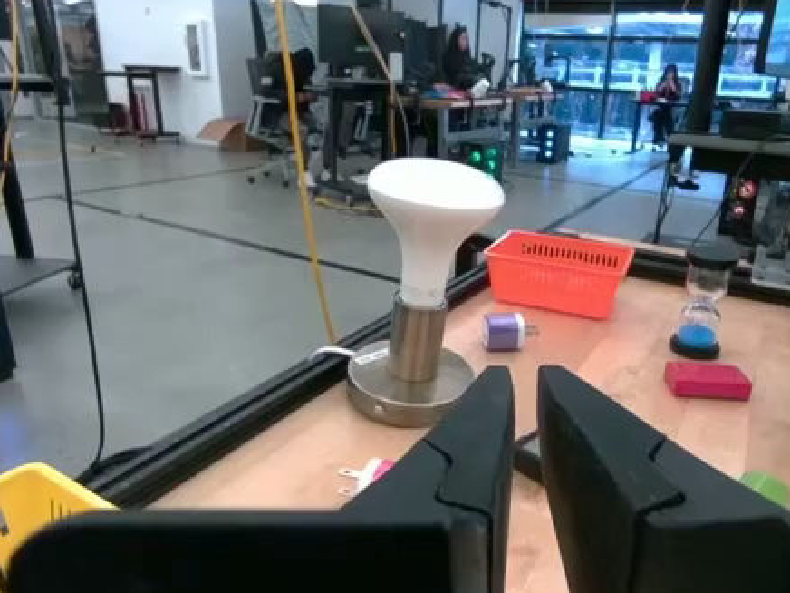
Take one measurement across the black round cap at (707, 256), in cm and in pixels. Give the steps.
Actual span ≈ 4.5 cm
Edges: (687, 256), (738, 256)
Span in the image = 738 - 687 = 51 px
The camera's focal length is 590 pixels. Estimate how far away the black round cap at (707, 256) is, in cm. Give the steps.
Distance = focal length × actual span / span in the image = 590 × 4.5 / 51 = 52.1 cm
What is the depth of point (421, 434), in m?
0.415
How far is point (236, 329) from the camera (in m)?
2.328
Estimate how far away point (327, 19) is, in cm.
387.2
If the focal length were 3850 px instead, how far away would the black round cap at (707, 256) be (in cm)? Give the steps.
Distance = focal length × actual span / span in the image = 3850 × 4.5 / 51 = 339.7 cm
